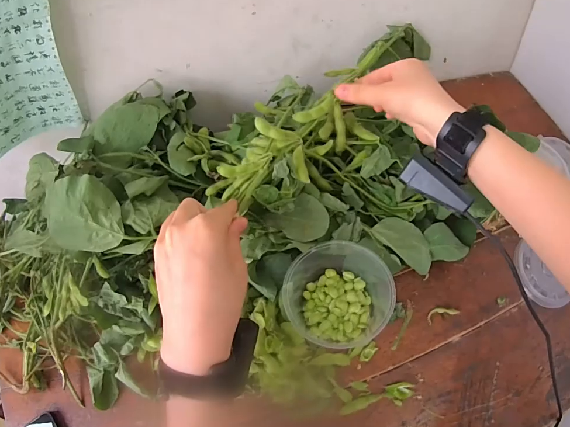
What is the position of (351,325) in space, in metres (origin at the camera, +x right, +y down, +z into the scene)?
(0.074, 0.130, 0.394)

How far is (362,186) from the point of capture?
42.1 centimetres

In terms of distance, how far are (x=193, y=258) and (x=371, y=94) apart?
9.08 inches

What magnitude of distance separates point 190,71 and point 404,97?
303mm

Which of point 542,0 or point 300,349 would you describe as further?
point 542,0

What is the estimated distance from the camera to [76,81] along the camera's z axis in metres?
0.416

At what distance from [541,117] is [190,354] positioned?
71.2 centimetres

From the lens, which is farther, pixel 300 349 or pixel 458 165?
pixel 300 349

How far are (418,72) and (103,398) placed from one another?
1.715ft

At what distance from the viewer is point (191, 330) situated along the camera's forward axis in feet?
0.797

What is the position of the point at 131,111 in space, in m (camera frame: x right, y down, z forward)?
(-0.195, -0.124, 0.404)

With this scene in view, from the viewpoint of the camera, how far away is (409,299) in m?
0.410

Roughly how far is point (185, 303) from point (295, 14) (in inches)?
15.32

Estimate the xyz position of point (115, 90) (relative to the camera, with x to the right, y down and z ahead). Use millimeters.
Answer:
(-247, -169, 448)

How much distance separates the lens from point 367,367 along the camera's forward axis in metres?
0.378

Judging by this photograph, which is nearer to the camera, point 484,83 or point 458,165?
point 458,165

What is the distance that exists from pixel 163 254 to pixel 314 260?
0.213 m

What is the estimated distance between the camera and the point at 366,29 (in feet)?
1.586

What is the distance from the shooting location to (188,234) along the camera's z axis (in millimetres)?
257

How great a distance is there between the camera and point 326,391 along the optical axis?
0.361 metres

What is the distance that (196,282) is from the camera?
248 millimetres

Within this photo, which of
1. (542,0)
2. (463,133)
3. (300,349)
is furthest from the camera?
(542,0)

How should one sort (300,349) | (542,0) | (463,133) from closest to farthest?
1. (463,133)
2. (300,349)
3. (542,0)
